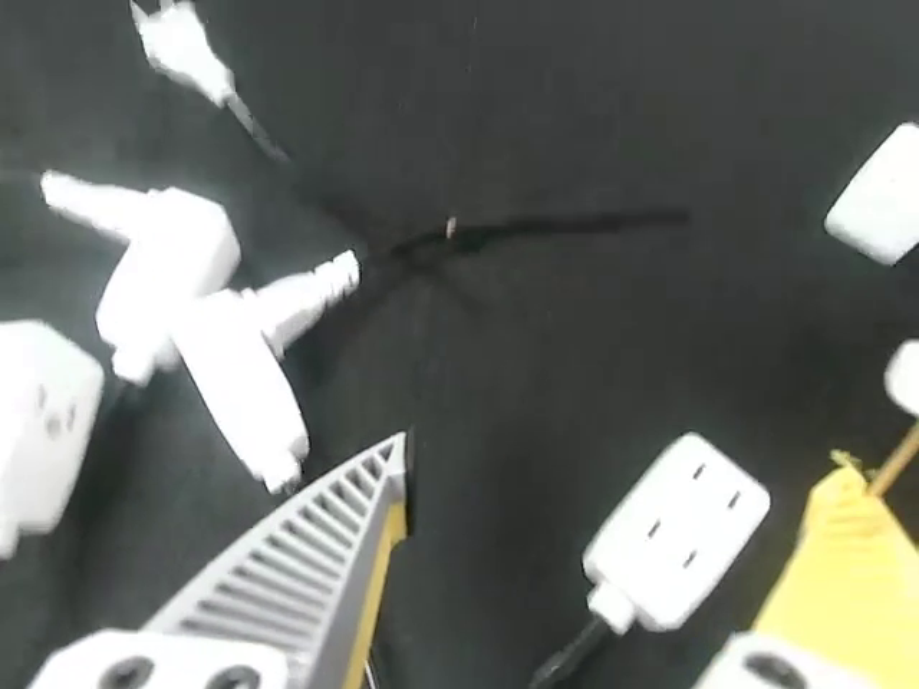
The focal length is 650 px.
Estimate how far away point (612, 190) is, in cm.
23.9
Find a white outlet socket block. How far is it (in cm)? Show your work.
Pixel: (675, 536)
Endpoints: (597, 632), (733, 462)
Apparent size = √((733 - 597)² + (632 - 462)²) = 218 px
Real size ≈ 6.1 cm
Distance = focal length · real size / apparent size = 650 · 6.1 / 218 = 18.2 cm
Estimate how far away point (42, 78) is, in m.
0.243
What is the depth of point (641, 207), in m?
0.237
